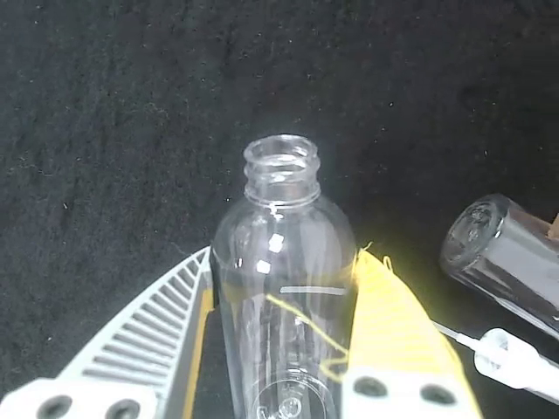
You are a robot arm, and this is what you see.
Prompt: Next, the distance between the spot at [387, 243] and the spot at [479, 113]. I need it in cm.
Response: 7.6 cm

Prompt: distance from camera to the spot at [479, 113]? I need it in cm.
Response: 19.1 cm

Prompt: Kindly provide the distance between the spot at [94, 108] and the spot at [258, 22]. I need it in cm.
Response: 9.3 cm

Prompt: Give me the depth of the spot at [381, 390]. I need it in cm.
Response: 7.6 cm

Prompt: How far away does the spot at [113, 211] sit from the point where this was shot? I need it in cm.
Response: 20.5 cm

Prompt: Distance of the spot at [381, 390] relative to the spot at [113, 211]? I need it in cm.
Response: 16.7 cm

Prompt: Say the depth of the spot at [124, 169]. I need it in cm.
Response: 20.3 cm

